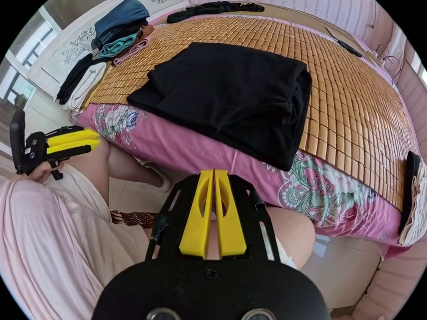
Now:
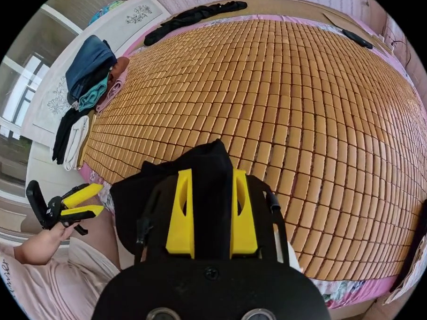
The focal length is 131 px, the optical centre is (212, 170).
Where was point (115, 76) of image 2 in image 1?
[144, 34]
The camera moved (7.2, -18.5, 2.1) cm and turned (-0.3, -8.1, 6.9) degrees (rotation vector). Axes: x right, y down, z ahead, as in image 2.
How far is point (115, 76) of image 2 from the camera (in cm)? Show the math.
In image 1: (144, 34)
Lens distortion: too large to triangulate
Estimated depth ≈ 36.1 cm
